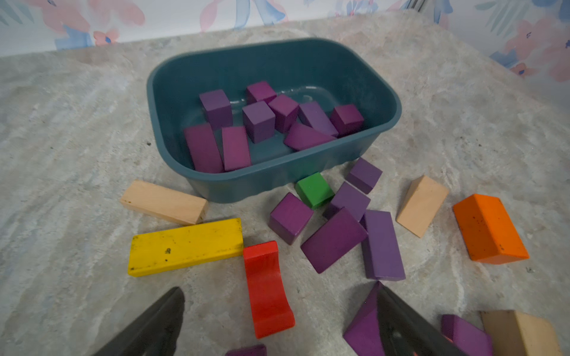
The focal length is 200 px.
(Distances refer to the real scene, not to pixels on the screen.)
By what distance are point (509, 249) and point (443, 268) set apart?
54mm

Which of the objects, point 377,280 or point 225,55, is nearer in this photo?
point 377,280

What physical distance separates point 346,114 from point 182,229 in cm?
21.5

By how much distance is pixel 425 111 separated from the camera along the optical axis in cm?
31.6

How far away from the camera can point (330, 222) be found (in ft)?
0.575

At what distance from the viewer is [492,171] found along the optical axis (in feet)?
0.876

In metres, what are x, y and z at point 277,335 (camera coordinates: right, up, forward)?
(-0.003, -0.113, 0.155)

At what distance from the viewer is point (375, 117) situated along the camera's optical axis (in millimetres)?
241

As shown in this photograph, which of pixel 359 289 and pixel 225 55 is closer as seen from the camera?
pixel 359 289

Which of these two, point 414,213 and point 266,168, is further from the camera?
point 414,213

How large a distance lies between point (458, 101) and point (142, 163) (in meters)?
0.482

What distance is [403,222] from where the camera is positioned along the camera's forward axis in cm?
21.3

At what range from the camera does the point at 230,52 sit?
0.231 metres

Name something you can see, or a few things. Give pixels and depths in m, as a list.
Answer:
- worktop [77,147]: 0.221 m

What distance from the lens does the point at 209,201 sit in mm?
205

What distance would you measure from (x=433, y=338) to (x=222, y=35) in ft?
1.487

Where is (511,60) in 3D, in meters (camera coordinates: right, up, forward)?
(0.524, 0.255, 0.454)

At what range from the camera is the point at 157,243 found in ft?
0.542
